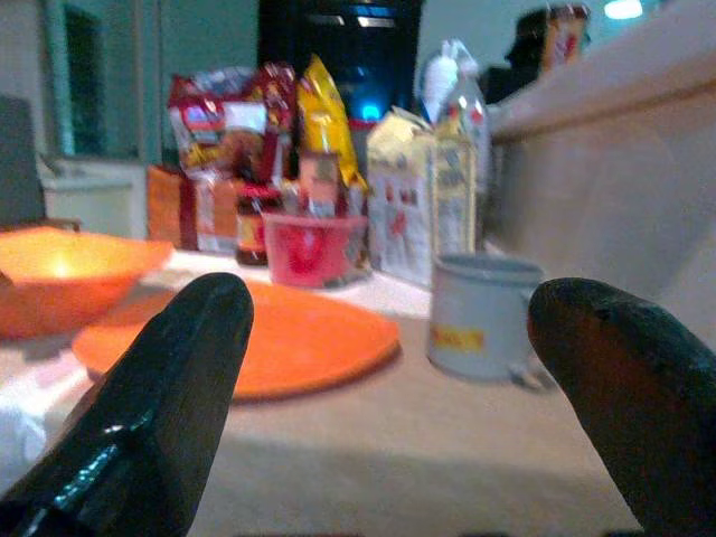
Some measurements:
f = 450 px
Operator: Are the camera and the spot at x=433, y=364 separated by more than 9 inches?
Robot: Yep
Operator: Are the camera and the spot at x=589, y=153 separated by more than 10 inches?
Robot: Yep
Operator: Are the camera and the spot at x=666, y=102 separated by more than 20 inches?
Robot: Nope
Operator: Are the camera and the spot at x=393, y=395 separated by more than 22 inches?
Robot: Nope
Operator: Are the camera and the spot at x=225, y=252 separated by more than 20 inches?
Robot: Yep
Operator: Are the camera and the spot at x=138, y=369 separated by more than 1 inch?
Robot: Yep
